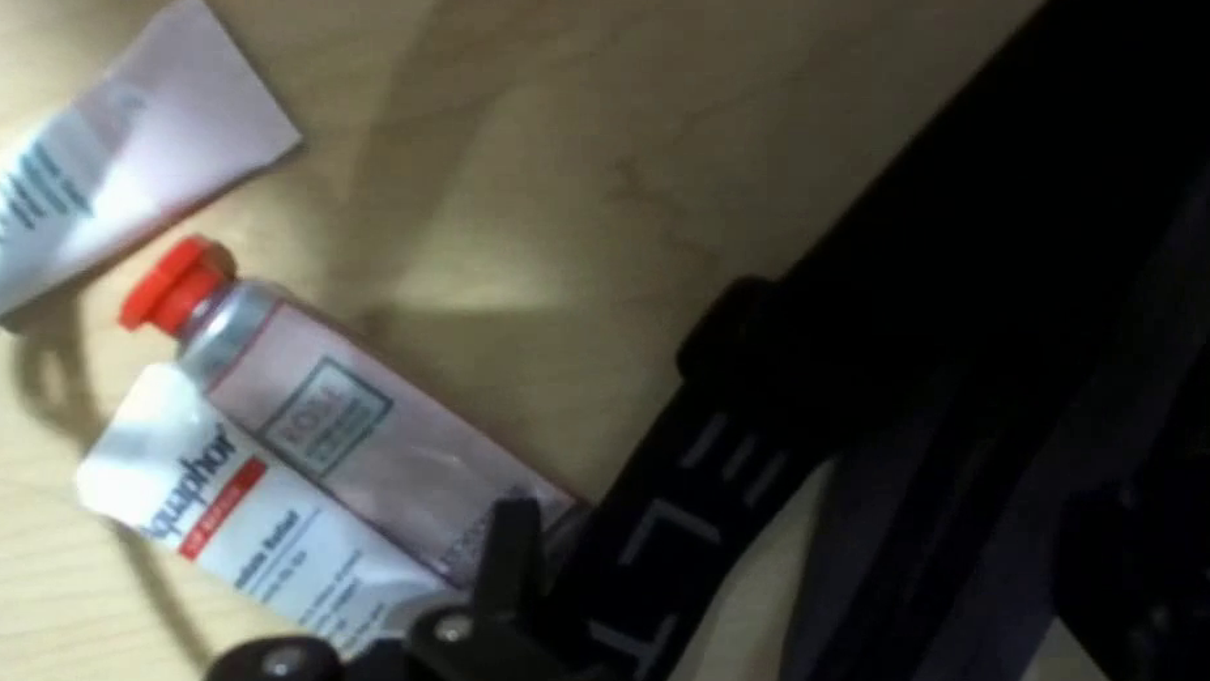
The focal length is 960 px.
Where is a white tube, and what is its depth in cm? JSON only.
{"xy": [177, 126], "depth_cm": 14.1}
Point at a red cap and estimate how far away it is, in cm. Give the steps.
Pixel: (194, 269)
Edge pixels: (145, 322), (220, 245)
Size in pixels = √((220 − 145)² + (322 − 245)²) = 107 px
True size ≈ 1.6 cm
Depth = focal length × true size ÷ size in pixels = 960 × 1.6 ÷ 107 = 14.4 cm
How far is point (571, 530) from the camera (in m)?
0.166
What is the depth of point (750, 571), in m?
0.173
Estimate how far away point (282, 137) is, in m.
0.144
